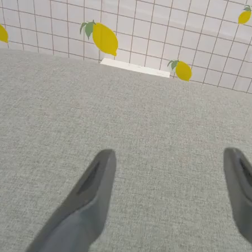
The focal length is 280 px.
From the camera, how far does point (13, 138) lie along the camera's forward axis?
228mm

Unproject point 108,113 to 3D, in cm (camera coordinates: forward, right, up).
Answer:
(26.9, -1.6, 1.3)

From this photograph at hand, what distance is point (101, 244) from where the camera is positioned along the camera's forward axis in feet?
0.524

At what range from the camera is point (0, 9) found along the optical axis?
0.871 meters

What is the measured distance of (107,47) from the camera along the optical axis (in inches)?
34.27

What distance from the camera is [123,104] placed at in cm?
28.5

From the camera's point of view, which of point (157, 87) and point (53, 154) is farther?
point (157, 87)

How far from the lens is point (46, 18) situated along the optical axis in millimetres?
856

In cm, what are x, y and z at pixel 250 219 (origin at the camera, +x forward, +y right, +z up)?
(7.3, 3.6, -2.7)

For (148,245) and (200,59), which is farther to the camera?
(200,59)

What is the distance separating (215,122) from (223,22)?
590mm

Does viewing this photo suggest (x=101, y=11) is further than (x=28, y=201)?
Yes

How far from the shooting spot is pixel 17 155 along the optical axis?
213mm

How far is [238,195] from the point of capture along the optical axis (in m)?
0.080

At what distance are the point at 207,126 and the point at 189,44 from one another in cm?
60.8

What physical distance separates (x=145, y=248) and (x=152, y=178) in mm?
56

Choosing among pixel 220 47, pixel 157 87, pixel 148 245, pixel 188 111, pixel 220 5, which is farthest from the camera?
pixel 220 47

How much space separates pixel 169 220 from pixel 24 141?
0.427ft

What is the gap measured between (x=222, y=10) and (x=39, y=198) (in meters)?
0.740

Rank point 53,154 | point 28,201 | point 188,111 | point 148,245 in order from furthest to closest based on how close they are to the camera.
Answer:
1. point 188,111
2. point 53,154
3. point 28,201
4. point 148,245

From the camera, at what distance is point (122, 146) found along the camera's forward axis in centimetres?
22.9

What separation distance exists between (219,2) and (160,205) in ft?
2.333

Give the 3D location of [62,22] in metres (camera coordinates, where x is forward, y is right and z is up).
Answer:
(0.852, -0.188, 0.311)
